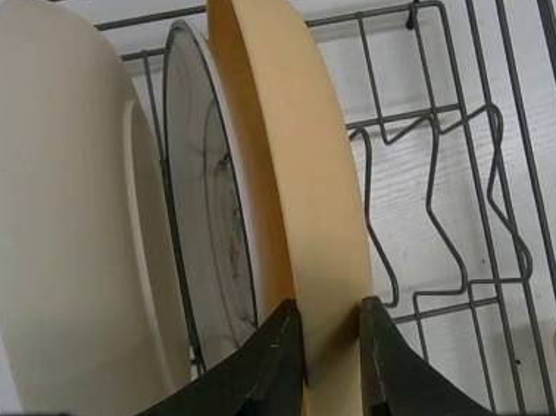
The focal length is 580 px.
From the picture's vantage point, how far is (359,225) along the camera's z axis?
146 mm

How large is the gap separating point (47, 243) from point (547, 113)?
0.287 meters

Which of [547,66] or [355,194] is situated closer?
[355,194]

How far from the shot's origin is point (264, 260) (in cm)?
16.1

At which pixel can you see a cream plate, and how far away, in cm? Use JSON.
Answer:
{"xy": [56, 216], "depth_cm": 15.3}

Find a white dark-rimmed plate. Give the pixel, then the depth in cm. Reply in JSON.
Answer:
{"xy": [206, 231], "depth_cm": 25.3}

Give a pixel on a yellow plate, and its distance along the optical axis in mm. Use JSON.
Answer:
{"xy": [306, 172], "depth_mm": 142}

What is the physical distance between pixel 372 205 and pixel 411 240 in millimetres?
30

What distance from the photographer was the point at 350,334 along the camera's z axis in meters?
0.146

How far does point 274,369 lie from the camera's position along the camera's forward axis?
96mm

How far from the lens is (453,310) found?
323mm

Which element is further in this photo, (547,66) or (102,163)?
(547,66)

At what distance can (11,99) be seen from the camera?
157 millimetres

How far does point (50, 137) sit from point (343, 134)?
76 millimetres

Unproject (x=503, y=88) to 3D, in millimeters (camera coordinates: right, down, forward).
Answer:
(134, -71, 335)

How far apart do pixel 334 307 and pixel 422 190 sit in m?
0.206

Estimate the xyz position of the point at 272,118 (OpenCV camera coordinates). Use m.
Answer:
(-0.001, -0.021, 0.142)

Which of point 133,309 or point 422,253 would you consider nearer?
point 133,309

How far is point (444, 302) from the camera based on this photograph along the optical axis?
32.5 centimetres

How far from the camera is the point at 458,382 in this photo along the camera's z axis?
1.048ft
